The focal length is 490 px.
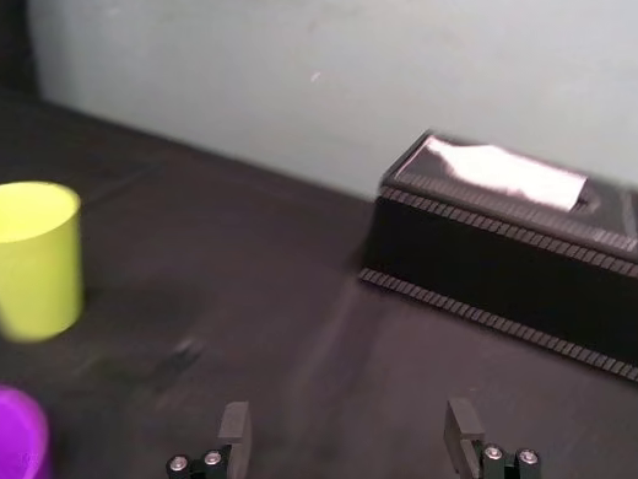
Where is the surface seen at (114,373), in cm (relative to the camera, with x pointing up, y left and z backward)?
(-8.1, 12.3, -28.6)

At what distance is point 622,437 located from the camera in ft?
0.962

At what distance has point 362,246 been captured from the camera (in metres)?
0.446

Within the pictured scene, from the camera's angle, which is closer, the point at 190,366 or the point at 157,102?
the point at 190,366

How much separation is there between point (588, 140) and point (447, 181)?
0.412 m

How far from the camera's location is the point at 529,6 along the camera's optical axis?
0.613 metres

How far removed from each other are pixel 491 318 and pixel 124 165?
40.0 cm

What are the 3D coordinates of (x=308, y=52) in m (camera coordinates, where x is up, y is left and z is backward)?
(0.288, 0.016, -0.757)

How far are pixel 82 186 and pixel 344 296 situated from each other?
28.4 centimetres

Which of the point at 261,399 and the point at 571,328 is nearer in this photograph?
the point at 261,399

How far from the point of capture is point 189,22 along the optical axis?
2.686ft

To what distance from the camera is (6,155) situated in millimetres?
506

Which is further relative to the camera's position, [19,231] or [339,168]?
[339,168]

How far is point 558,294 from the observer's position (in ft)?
1.080

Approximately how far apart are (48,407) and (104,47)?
2.725 feet

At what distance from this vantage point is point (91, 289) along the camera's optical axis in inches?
13.69

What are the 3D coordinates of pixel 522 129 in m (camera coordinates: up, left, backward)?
(0.153, -0.283, -0.680)

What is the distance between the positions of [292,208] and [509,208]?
0.221m

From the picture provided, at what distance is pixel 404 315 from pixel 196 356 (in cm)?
15.8

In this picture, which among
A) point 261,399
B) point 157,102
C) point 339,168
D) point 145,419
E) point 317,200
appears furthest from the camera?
point 157,102

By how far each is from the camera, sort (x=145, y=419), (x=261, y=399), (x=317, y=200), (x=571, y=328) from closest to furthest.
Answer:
(x=145, y=419) → (x=261, y=399) → (x=571, y=328) → (x=317, y=200)

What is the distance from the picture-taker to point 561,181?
35.5 centimetres

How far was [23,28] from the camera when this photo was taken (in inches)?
32.08
